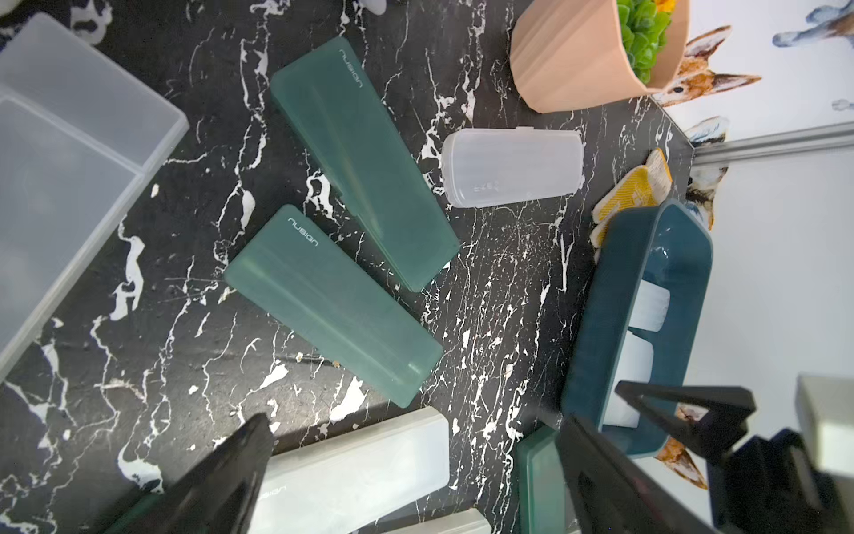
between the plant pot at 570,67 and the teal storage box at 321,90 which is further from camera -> plant pot
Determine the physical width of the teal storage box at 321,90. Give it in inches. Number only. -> 2.7
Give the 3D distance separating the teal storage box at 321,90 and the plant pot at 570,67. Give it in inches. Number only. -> 9.0
